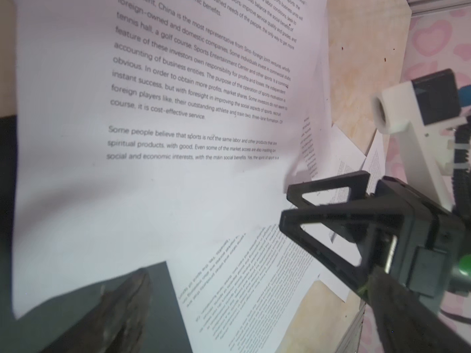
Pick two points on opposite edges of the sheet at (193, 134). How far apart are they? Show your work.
Actual span: about 20.3 cm
Edge pixels: (18, 131), (298, 137)
Span in the image = sqrt((298 - 18)^2 + (137 - 131)^2) = 280 px
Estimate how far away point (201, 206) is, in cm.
16.3
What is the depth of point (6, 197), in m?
0.091
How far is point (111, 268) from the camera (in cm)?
12.4
